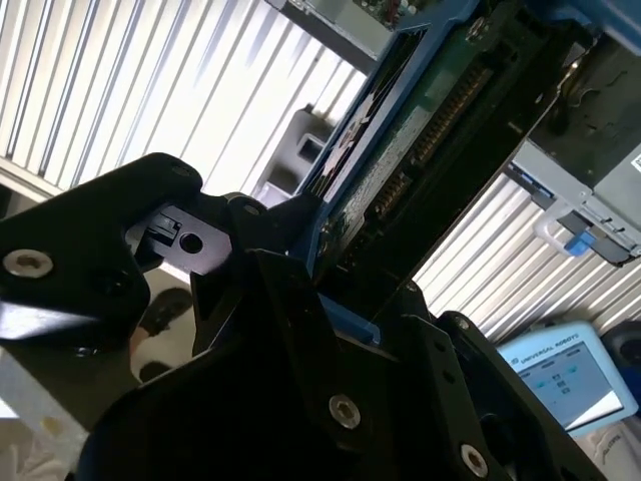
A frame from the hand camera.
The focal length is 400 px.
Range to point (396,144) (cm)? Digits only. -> 12.2
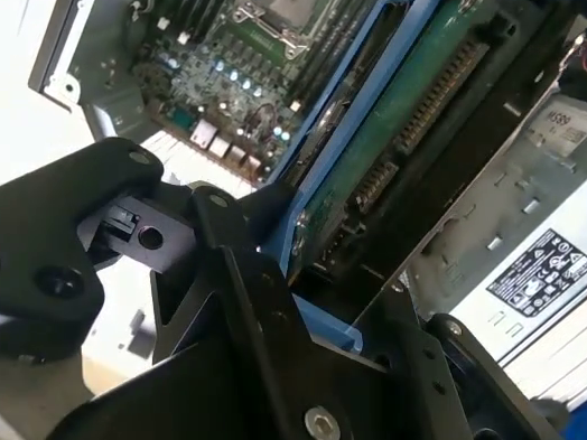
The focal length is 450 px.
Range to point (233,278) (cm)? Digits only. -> 8.7
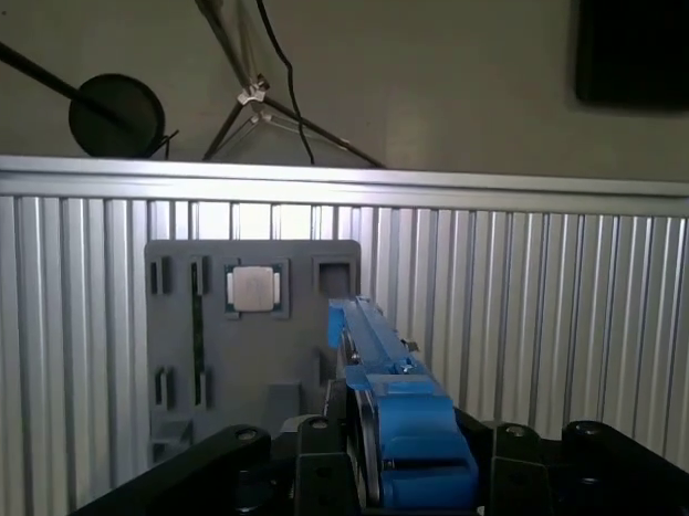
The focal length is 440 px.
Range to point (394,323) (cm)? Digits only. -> 44.7
